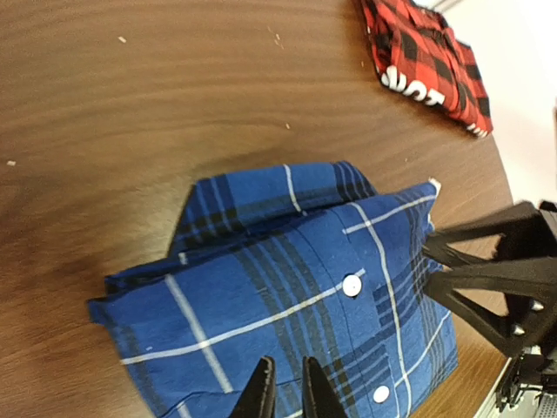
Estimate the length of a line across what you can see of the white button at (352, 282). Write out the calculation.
Physical size ≈ 1.4 cm
Opposite edges: (352, 274), (352, 296)
Size in the image = 296 - 274 = 22 px
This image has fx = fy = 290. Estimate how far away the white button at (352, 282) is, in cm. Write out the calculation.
Depth = focal length × physical size / size in the image = 290 × 1.4 / 22 = 18.5 cm
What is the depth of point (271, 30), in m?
0.244
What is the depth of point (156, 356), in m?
0.126
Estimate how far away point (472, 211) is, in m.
0.367
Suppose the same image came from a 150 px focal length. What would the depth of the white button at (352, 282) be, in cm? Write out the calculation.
Depth = focal length × physical size / size in the image = 150 × 1.4 / 22 = 9.5 cm
